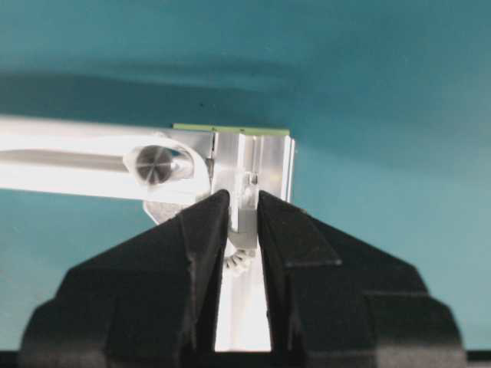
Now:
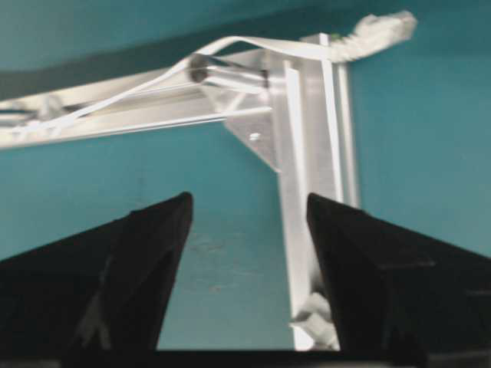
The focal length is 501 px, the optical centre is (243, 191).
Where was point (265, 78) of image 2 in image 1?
[210, 167]
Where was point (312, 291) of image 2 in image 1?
out of view
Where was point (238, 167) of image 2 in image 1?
hidden
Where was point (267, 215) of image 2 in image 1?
hidden
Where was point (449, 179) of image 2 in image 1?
hidden
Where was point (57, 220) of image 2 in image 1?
out of view
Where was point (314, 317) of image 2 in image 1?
out of view
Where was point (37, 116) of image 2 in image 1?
out of view
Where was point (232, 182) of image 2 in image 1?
hidden
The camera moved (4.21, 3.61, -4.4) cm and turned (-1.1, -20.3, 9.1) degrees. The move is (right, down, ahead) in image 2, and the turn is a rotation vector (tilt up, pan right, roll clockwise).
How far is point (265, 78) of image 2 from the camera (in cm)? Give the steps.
Match in image 1: (210, 167)
Lens distortion: small
Corrected for the turn = (210, 167) rotated by (1.1, 20.3, -9.1) degrees = (387, 147)
Disparity in x = 387 − 265 = 122 px
Pixels from centre = 387 − 243 = 144 px
Depth = (focal length × move right − pixels from centre × move ahead) ÷ disparity = (501 × 4.21 − 144 × (-4.4)) ÷ 122 = (2109.21 − (-633.6)) ÷ 122 = 2742.81 ÷ 122 = 22.5 cm
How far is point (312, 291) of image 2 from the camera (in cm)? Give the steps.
Match in image 1: out of view, so can't triangulate
Depth by eye ≈ 23.4 cm
